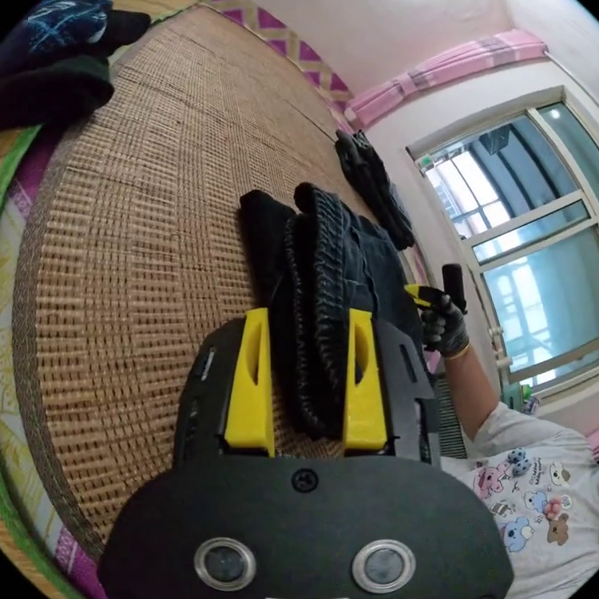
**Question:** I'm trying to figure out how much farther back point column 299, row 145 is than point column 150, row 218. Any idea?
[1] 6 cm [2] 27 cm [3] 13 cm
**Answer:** 2

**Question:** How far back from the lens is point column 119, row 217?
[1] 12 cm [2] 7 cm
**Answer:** 1

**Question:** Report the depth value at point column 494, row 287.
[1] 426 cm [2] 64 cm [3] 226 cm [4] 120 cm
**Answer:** 4

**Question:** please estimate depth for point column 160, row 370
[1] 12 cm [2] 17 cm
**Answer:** 1

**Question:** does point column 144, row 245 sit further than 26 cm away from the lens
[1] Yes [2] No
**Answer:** 2

